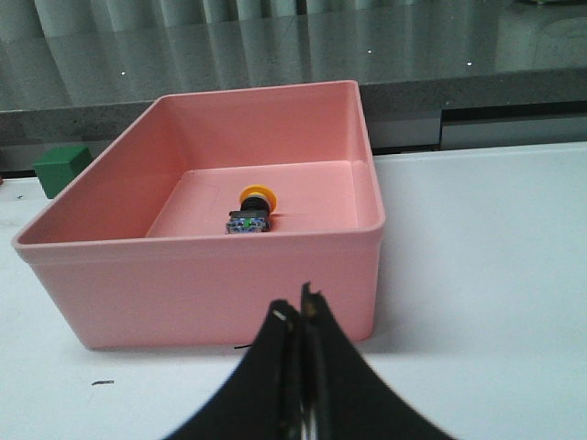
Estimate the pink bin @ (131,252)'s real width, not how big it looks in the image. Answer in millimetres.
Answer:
237
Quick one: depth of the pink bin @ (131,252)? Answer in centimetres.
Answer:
28.2
